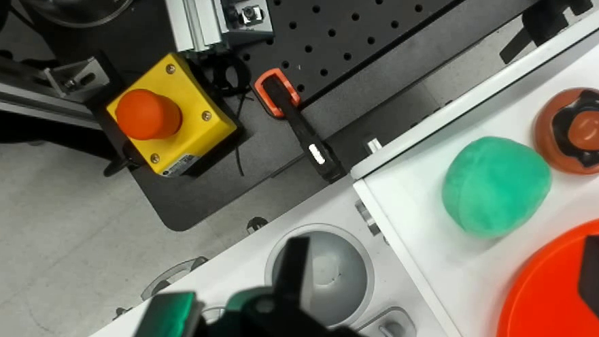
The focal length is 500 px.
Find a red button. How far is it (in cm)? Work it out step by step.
Pixel: (147, 115)
Endpoints: (126, 135), (167, 97)
Apparent size = sqrt((167 - 126)^2 + (135 - 97)^2) = 56 px
Real size: about 4.1 cm
Distance = focal length * real size / apparent size = 500 * 4.1 / 56 = 36.6 cm
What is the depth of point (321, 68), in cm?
45.2
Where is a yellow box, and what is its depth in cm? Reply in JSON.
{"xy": [193, 135], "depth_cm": 41.1}
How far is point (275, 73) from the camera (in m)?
0.443
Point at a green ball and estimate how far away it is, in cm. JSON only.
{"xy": [497, 185], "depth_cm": 29.8}
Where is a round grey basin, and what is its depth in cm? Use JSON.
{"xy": [331, 276], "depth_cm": 77.7}
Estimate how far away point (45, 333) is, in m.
1.238
